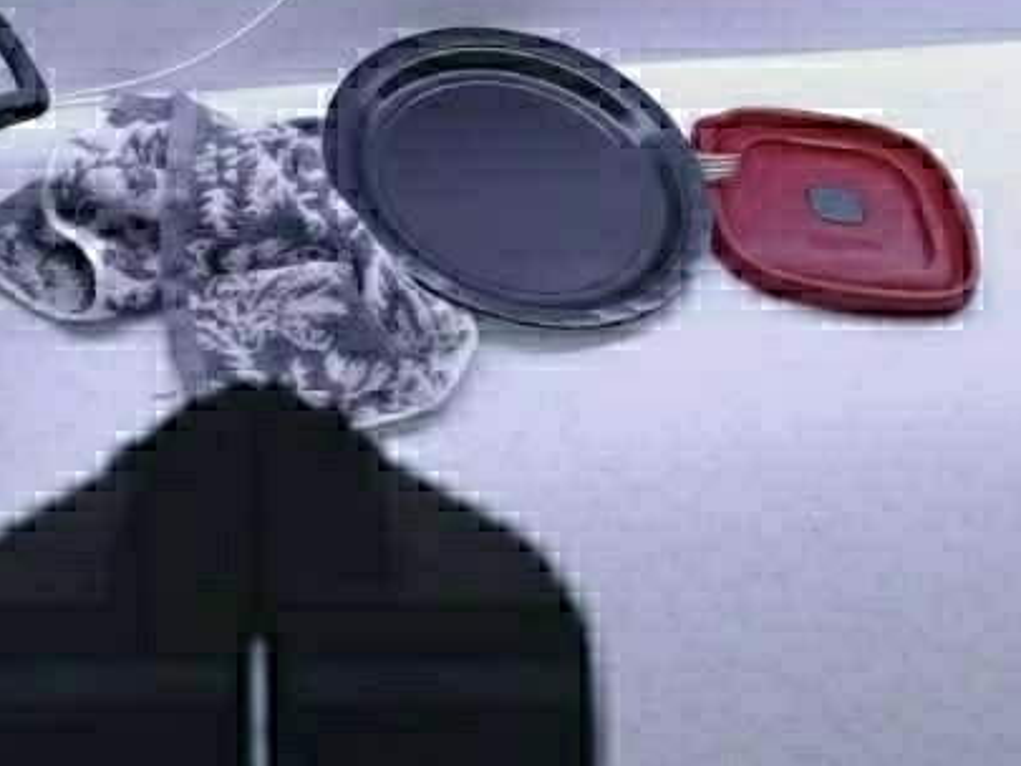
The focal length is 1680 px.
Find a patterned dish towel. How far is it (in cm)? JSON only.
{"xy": [180, 210], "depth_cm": 81.1}
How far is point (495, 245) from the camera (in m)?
0.875
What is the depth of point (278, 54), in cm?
93.2
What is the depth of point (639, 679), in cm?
71.7
